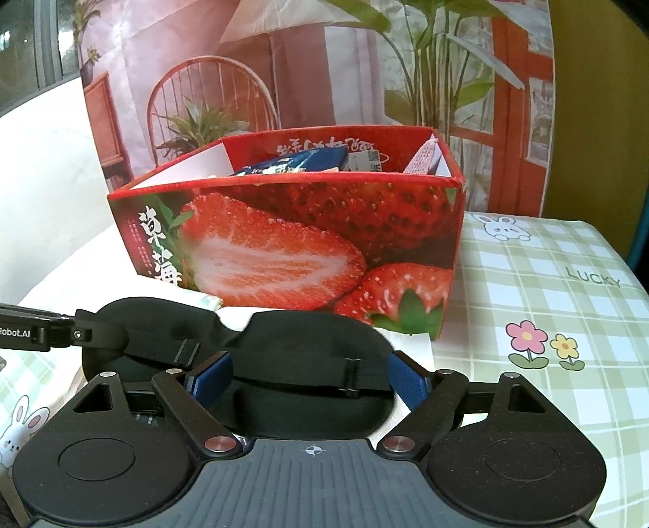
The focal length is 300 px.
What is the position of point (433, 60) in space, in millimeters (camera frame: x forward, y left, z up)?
(383, -207, 382)

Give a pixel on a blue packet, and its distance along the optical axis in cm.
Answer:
(296, 163), 31.7 cm

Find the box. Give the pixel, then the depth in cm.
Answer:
(308, 244), 21.5 cm

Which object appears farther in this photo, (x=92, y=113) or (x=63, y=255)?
(x=63, y=255)

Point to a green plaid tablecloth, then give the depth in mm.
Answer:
[548,284], 273 mm

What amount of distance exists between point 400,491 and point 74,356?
1.154 ft

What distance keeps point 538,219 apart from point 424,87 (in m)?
0.306

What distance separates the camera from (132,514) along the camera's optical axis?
1.26 inches

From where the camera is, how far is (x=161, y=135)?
0.701 meters

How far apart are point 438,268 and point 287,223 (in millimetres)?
110

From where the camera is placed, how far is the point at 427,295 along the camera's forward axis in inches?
8.42

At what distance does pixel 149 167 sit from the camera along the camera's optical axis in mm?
789

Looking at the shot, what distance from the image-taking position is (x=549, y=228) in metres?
0.383

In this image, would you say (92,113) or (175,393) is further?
(92,113)

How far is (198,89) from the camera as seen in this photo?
1.902 ft

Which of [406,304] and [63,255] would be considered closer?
[406,304]

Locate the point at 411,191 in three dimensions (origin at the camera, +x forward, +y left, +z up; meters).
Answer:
(0.172, -0.060, 0.056)

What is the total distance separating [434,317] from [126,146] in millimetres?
1002

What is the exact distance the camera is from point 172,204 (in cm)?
23.3

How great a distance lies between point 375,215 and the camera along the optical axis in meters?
0.188
